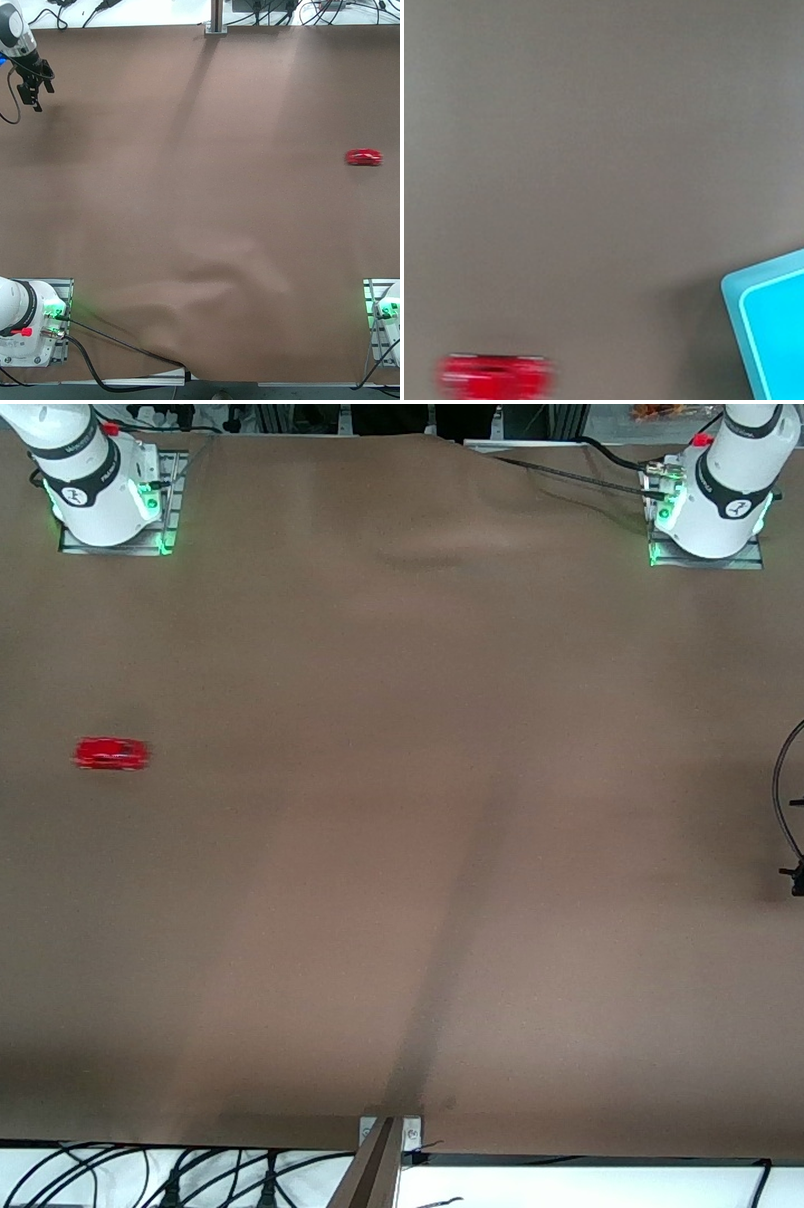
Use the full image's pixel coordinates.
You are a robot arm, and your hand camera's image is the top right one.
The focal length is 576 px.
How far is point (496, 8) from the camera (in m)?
0.535
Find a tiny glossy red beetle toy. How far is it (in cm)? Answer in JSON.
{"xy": [496, 378], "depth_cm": 56.8}
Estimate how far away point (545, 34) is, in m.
0.540
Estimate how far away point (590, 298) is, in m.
0.582
